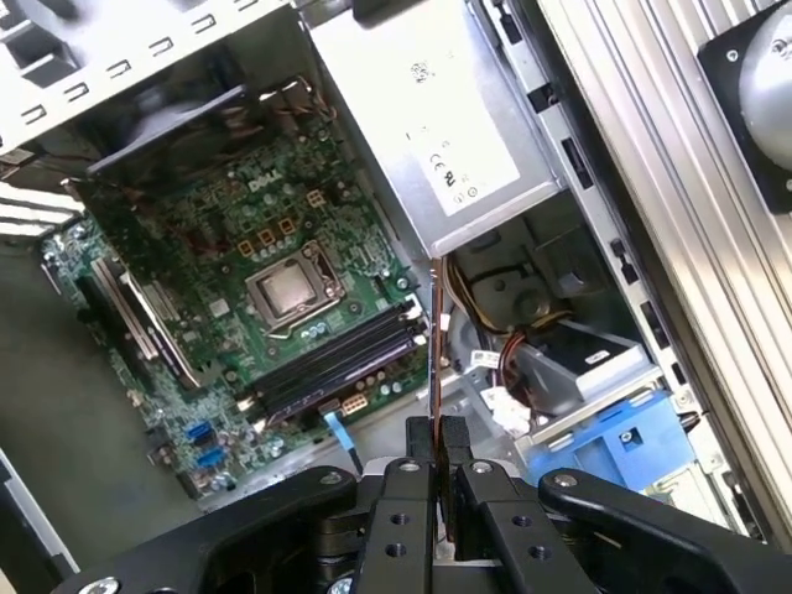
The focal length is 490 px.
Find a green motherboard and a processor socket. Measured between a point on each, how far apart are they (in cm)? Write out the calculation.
Green motherboard: at (262, 260), depth ~ 38.9 cm
Processor socket: at (298, 287), depth ~ 38.7 cm
Offset in the image plane ~ 3.6 cm
Depth offset = 38.9 - 38.7 = 0.2 cm
Straight-line distance = sqrt(offset in the image plane**2 + depth offset**2) = sqrt(3.6**2 + 0.2**2) = 3.6 cm
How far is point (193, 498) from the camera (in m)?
0.401
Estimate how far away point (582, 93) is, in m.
0.233
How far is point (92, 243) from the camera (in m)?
0.382
